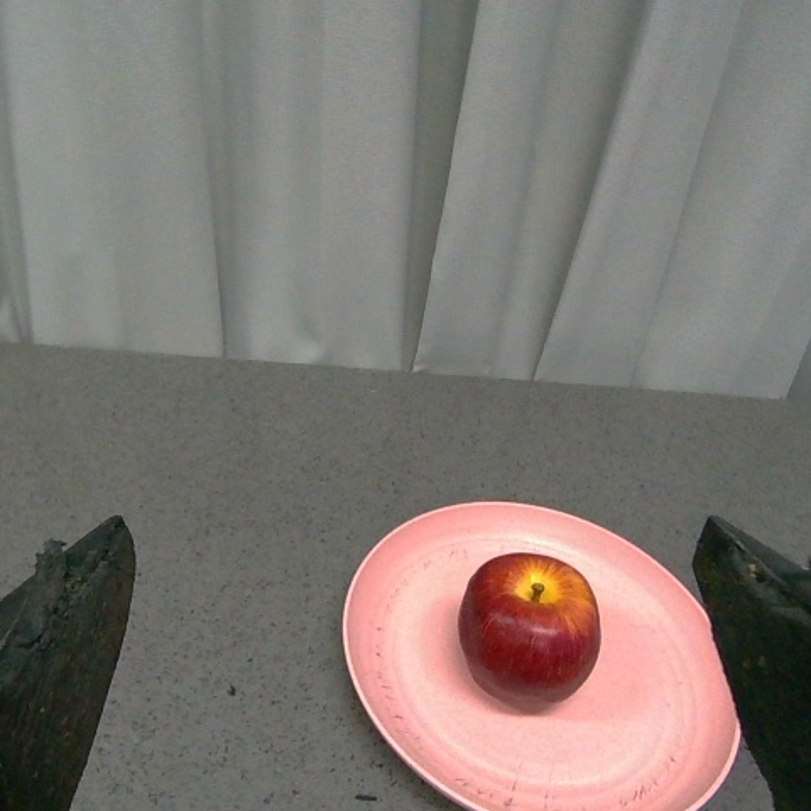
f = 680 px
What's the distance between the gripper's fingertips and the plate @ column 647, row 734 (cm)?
35.2 cm

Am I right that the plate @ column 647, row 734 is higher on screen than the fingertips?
no

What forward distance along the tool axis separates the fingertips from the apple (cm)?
17.8 cm

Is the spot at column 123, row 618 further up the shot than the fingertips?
no

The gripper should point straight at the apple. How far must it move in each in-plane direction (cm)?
8.7 cm to the right; 19.9 cm down

